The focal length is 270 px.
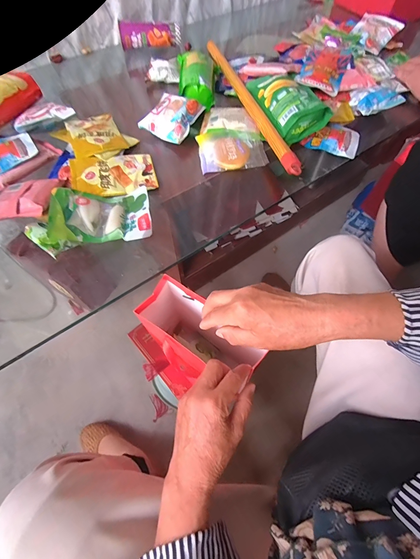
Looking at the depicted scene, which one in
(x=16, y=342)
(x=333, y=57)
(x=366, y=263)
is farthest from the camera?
(x=16, y=342)

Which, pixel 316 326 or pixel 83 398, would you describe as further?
pixel 83 398

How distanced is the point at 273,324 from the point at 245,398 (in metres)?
0.12

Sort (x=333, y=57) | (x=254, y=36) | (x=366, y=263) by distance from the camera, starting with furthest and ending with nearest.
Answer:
(x=254, y=36) > (x=333, y=57) > (x=366, y=263)

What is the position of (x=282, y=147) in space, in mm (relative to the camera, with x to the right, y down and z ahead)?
(132, -240, 492)

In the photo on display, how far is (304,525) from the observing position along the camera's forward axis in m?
0.27

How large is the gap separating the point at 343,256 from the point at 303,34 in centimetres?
77.3

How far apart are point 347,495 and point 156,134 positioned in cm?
65.6

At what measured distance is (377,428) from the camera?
13.62 inches

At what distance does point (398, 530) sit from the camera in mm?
221

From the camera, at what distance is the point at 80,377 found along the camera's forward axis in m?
0.80

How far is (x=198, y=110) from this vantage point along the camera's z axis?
1.894 feet

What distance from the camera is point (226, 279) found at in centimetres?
96.6

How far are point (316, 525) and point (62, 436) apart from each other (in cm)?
69.1

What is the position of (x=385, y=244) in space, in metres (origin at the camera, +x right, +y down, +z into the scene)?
(0.453, -0.092, 0.700)

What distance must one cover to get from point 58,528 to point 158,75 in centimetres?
86.4

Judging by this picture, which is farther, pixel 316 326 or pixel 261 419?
pixel 261 419

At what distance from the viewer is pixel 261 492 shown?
370mm

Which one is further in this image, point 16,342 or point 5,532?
point 16,342

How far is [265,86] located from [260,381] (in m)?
0.73

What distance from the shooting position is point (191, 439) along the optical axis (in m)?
0.29

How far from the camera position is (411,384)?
34.4cm

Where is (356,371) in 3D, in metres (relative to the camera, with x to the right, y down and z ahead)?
(0.212, 0.133, 0.392)
